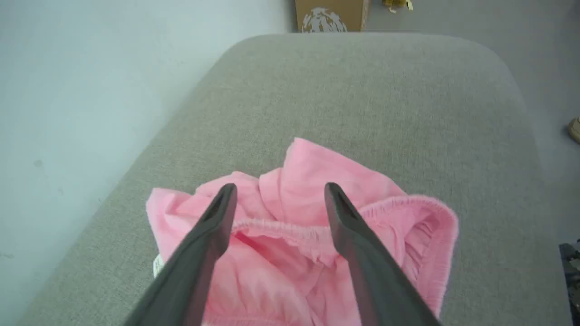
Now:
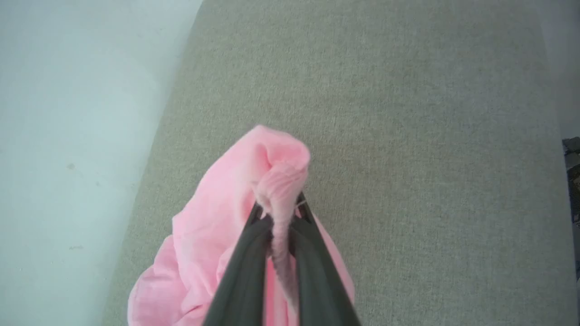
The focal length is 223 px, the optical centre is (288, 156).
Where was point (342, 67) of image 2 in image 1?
[343, 128]
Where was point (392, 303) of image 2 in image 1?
out of view
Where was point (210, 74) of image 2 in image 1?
[214, 108]
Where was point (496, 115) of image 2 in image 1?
[493, 204]
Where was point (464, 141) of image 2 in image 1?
[461, 225]
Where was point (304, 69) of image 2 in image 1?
[307, 122]
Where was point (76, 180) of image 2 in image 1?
[37, 179]
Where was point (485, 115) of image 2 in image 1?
[483, 201]
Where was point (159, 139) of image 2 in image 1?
[142, 158]
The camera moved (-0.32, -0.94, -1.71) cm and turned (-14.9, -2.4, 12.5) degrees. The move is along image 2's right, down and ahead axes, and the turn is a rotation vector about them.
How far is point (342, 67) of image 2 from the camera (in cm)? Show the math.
In image 1: (343, 128)
Lens distortion: small
Without the rotation = (343, 128) rotated by (14.9, 2.4, -12.5) degrees = (343, 52)
Disparity in y = 52 - 67 = -15 px
Pixels from centre = 52 - 156 = -104 px
Depth = (focal length * move down - pixels from centre * move ahead) / disparity = (223 * (-0.94) - (-104) * (-1.71)) / (-15) = (-209.62 - 177.84) / (-15) = -387.46 / (-15) = 25.8 cm
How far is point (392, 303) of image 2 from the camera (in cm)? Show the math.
In image 1: out of view, so can't triangulate
Depth by eye ~ 17.9 cm
